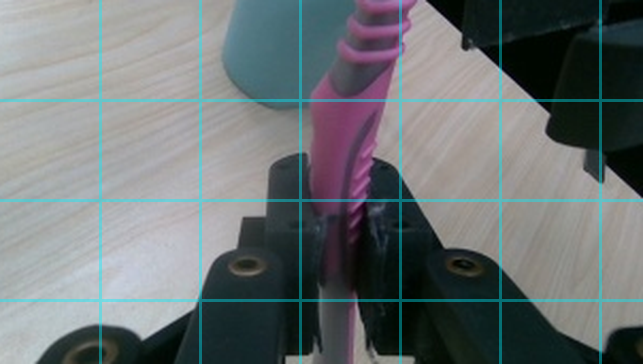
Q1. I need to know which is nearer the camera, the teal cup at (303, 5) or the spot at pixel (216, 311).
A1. The spot at pixel (216, 311)

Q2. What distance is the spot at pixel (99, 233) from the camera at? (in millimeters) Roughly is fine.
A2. 194 millimetres

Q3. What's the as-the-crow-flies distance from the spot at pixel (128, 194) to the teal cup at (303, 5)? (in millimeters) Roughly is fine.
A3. 123 millimetres

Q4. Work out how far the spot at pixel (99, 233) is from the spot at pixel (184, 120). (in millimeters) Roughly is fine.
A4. 80 millimetres

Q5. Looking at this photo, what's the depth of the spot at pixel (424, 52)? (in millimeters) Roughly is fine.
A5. 408 millimetres

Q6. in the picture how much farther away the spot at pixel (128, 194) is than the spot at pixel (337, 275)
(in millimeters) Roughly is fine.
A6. 121 millimetres

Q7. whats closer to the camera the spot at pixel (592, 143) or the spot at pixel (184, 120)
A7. The spot at pixel (592, 143)

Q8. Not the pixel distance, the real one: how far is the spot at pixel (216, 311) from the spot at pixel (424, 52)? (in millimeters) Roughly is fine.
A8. 385 millimetres

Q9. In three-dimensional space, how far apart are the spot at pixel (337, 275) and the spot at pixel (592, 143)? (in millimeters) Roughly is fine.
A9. 56 millimetres

